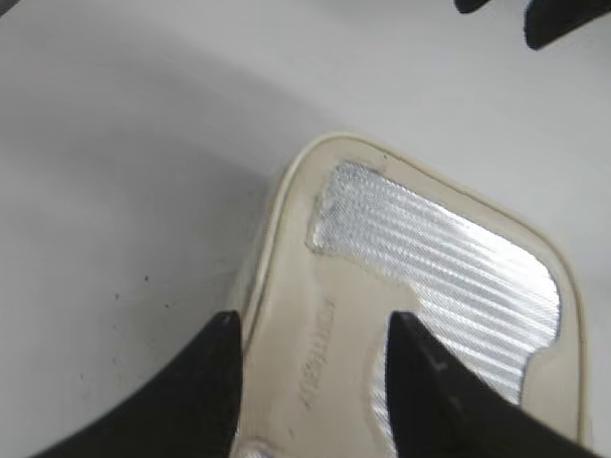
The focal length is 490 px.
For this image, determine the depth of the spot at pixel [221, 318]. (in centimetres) 11.1 cm
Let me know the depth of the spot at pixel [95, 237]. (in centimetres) 29.4 cm
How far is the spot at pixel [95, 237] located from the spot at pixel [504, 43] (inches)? 14.3 in
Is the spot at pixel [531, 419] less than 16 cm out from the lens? Yes
